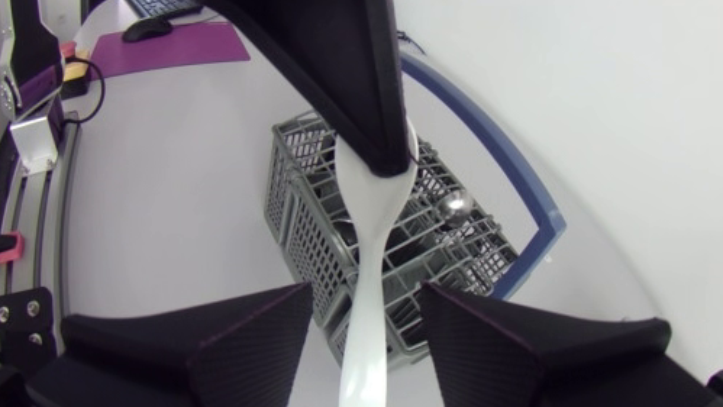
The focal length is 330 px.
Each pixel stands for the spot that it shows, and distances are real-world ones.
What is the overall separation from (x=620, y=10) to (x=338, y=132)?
29.57 inches

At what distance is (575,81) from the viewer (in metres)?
0.586

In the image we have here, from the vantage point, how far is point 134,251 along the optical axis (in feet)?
0.901

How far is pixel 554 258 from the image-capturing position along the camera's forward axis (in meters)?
0.468

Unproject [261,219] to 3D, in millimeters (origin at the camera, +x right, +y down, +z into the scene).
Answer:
(-111, 18, 356)

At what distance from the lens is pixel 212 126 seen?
1.410 feet

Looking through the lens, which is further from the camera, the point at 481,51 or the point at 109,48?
the point at 481,51

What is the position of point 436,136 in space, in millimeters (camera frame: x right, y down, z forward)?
(140, -124, 595)

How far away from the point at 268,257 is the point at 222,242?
0.169 ft

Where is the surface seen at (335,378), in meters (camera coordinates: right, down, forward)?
(-0.024, 0.155, 0.262)

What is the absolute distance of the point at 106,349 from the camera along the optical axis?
0.142 feet

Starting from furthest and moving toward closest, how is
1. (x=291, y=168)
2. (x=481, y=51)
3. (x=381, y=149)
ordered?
(x=481, y=51)
(x=291, y=168)
(x=381, y=149)

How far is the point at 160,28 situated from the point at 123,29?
0.442 feet

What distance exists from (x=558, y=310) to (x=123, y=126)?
2.223ft

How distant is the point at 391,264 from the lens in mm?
213

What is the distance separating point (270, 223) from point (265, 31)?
0.926ft

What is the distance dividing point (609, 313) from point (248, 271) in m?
0.555

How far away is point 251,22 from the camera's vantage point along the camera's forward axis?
3.04 inches

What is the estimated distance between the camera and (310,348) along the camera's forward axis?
275 millimetres

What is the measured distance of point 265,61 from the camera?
1.985ft

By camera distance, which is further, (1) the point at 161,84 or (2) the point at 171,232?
(1) the point at 161,84

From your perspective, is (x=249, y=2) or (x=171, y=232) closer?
(x=249, y=2)

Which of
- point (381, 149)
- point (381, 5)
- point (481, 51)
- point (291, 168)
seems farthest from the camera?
point (481, 51)
